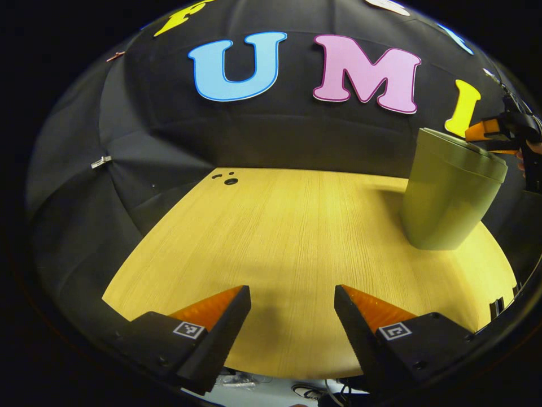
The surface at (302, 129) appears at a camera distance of 0.585 meters.
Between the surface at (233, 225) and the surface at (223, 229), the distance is 0.032 meters.
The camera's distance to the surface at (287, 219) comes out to 0.497 meters.
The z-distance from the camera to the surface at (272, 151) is 0.686 meters.
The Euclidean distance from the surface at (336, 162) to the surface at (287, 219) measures 0.342 meters.
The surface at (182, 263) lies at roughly 0.371 meters from the camera.
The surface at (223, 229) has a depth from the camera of 0.475 meters.
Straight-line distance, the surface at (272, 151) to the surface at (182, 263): 0.540 meters.
